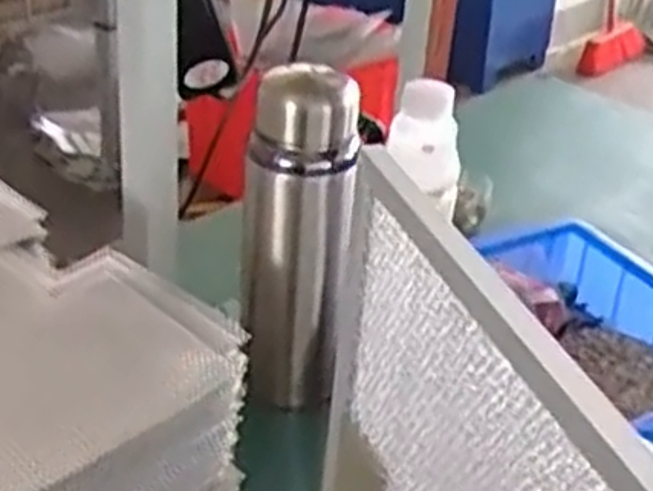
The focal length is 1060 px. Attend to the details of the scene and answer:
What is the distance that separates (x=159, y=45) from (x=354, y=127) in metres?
0.149

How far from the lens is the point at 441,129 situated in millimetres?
835

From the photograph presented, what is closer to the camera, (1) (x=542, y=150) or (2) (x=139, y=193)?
(2) (x=139, y=193)

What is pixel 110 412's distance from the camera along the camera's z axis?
0.571m

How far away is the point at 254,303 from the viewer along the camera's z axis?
0.757m

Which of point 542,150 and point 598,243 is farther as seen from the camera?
point 542,150

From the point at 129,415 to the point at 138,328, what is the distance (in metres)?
0.053

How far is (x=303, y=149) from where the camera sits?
706 millimetres

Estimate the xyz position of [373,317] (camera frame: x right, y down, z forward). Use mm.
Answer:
(19, 30, 435)

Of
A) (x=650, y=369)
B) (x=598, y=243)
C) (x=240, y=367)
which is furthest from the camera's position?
(x=598, y=243)

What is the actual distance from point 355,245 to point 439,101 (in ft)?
1.434

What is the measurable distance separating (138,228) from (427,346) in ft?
1.304

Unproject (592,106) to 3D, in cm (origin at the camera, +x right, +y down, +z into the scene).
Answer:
(33.2, -17.4, 132.3)

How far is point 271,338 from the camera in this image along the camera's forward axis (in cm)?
77.3

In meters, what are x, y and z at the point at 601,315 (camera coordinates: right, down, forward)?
(0.232, 0.059, 0.896)

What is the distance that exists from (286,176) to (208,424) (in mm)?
182

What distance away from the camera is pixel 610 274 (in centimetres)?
88.4

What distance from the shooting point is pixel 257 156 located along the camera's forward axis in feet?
2.309

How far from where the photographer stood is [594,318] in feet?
2.916

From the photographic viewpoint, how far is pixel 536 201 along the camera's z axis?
1.332m

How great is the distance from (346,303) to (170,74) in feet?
1.193

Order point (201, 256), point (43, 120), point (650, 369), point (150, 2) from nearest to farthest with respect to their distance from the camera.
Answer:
point (150, 2) → point (650, 369) → point (201, 256) → point (43, 120)

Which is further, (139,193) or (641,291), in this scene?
(641,291)
